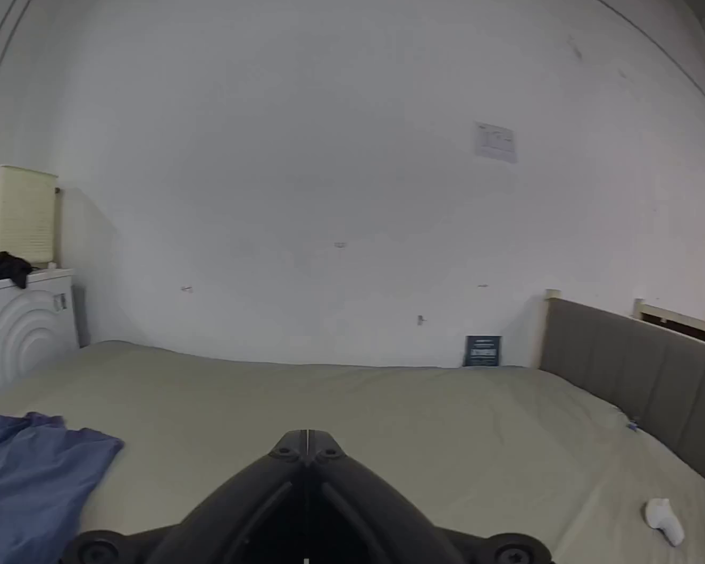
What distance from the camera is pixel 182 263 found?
3.694ft

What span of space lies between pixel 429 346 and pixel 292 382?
0.60 metres

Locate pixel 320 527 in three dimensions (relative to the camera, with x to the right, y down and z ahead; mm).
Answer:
(-7, 78, 75)

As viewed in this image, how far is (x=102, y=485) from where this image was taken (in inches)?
12.83

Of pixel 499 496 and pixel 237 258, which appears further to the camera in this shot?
pixel 237 258

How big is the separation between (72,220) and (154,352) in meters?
0.88

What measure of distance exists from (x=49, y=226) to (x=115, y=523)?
1455 mm

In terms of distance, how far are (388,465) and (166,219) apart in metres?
1.22

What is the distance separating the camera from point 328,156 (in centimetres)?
113.3

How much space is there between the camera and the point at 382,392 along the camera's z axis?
2.977 feet

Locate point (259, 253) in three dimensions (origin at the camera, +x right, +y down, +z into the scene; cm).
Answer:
(-36.2, -11.4, 114.5)

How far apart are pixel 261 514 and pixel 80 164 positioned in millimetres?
1792

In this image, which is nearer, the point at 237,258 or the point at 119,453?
the point at 119,453

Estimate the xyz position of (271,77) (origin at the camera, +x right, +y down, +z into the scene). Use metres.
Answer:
(-0.313, -0.885, 1.082)

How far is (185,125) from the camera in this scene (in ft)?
3.52

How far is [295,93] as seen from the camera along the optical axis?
3.602 feet

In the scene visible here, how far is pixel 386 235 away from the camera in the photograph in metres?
1.17

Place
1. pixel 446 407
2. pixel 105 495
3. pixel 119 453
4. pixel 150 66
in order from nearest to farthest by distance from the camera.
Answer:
pixel 105 495, pixel 119 453, pixel 446 407, pixel 150 66

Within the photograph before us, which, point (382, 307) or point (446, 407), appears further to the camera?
point (382, 307)

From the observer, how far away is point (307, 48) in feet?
3.53

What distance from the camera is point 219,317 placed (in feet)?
3.78

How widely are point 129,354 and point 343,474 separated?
1249 millimetres

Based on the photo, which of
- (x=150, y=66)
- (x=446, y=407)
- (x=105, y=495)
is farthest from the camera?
(x=150, y=66)
